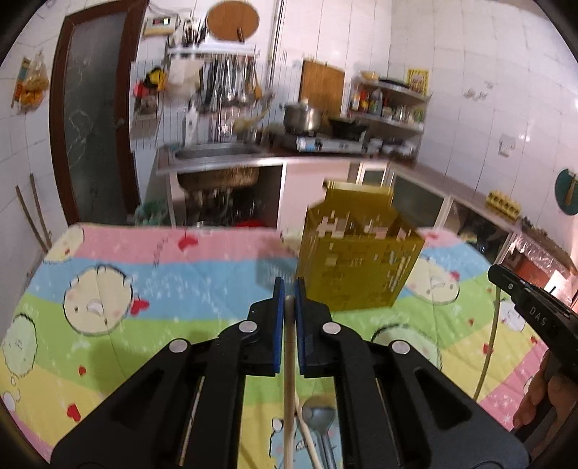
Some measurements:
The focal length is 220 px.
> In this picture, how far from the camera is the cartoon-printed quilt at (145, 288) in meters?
0.28
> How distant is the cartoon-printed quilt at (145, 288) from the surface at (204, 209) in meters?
1.25
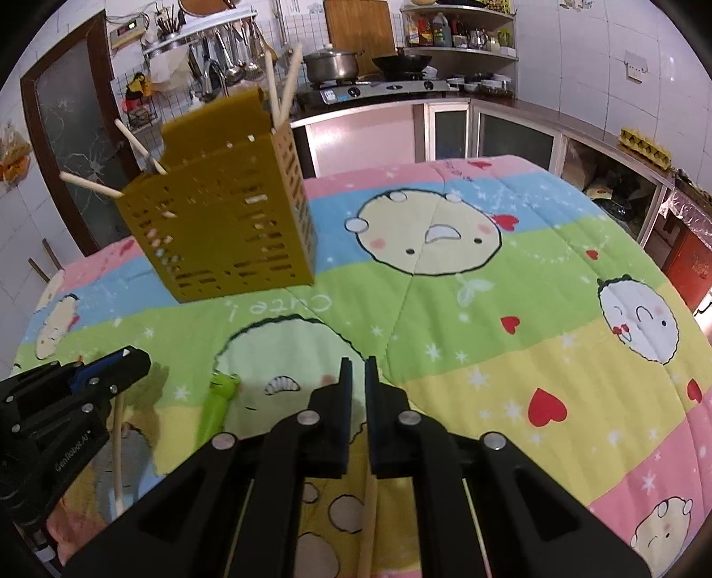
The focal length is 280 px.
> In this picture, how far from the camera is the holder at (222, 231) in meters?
0.19
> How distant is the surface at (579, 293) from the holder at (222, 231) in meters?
0.29
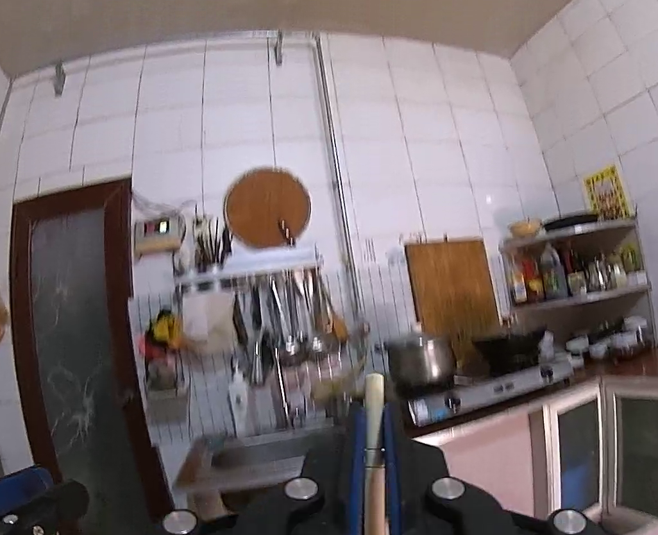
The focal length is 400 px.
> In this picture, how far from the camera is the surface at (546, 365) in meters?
1.28
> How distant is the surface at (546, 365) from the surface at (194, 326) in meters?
1.30
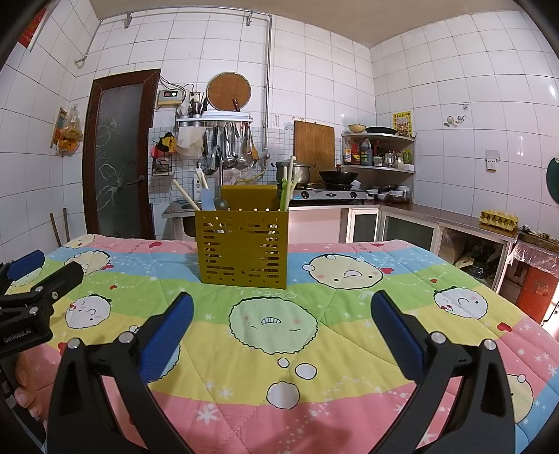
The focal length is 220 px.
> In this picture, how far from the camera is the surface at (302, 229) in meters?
1.42
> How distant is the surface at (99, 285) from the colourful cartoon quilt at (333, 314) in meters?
0.41
